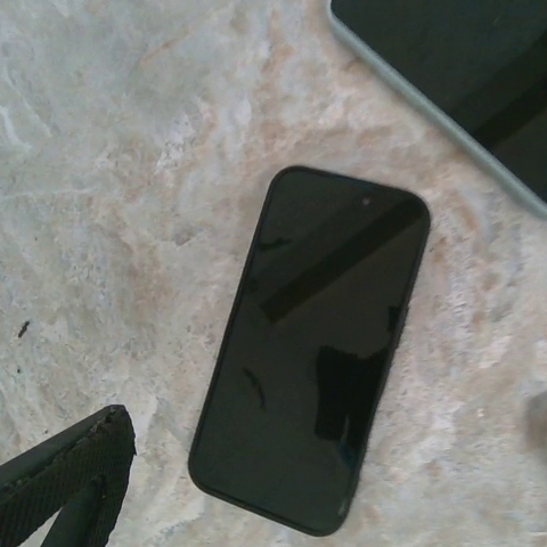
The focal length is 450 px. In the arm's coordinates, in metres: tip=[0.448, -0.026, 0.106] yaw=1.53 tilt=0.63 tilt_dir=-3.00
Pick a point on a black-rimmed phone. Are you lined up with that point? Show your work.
Black-rimmed phone: at (312, 348)
Going straight down, the gripper lands at: (376, 384)
Offset right in the picture ≈ -0.027 m
Offset up in the picture ≈ 0.016 m
Picture right, in the arm's axes = (cos(yaw), sin(yaw)) = (cos(1.53), sin(1.53)) = (0.041, 0.999)
Picture up, in the arm's axes = (-sin(yaw), cos(yaw)) = (-0.999, 0.041)
Move = offset right × picture right + offset up × picture up = -0.027 × (0.041, 0.999) + 0.016 × (-0.999, 0.041) = (-0.017, -0.026) m
New position = tip + move = (0.448, -0.026) + (-0.017, -0.026) = (0.431, -0.052) m
Distance to move = √((-0.017)² + (-0.026)²) = 0.031 m
Lined up (within 0.02 m)? 0.031 ≥ 0.02, so no
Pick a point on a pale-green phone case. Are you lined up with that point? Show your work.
Pale-green phone case: at (501, 91)
Going straight down, the gripper lands at: (376, 384)
Offset right in the picture ≈ 0.057 m
Offset up in the picture ≈ 0.123 m
Picture right, in the arm's axes = (cos(yaw), sin(yaw)) = (cos(1.53), sin(1.53)) = (0.041, 0.999)
Picture up, in the arm's axes = (-sin(yaw), cos(yaw)) = (-0.999, 0.041)
Move = offset right × picture right + offset up × picture up = 0.057 × (0.041, 0.999) + 0.123 × (-0.999, 0.041) = (-0.121, 0.062) m
New position = tip + move = (0.448, -0.026) + (-0.121, 0.062) = (0.327, 0.036) m
Distance to move = √((-0.121)² + 0.062²) = 0.136 m
Lined up (within 0.02 m)? 0.136 ≥ 0.02, so no
